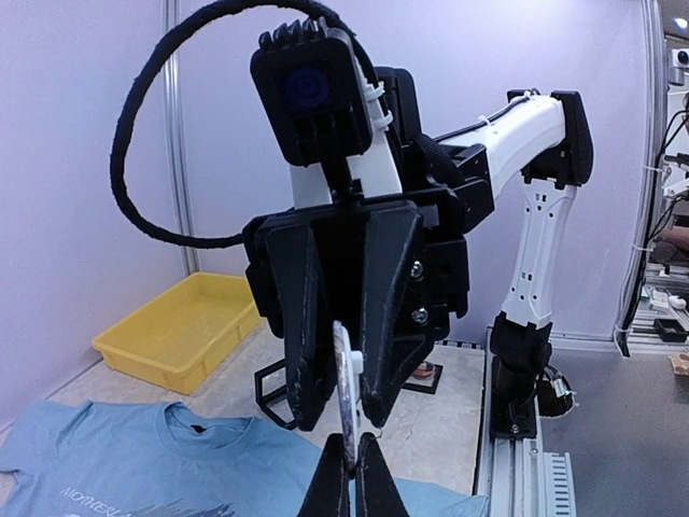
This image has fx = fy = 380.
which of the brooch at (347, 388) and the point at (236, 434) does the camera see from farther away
the point at (236, 434)
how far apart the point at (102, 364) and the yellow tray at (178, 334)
18.0cm
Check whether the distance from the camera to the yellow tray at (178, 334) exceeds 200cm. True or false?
false
